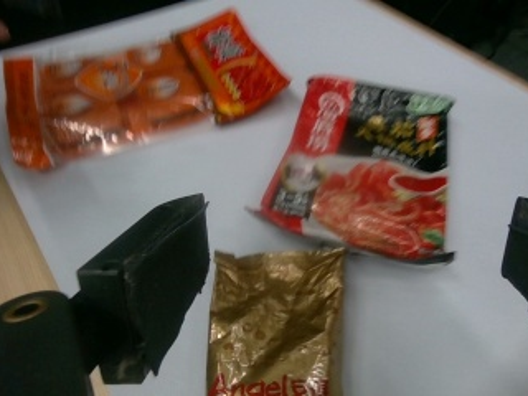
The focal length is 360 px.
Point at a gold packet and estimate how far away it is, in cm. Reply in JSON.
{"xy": [274, 334], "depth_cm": 21.9}
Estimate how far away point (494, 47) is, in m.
1.667
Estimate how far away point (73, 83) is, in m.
0.350
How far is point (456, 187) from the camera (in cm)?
32.9
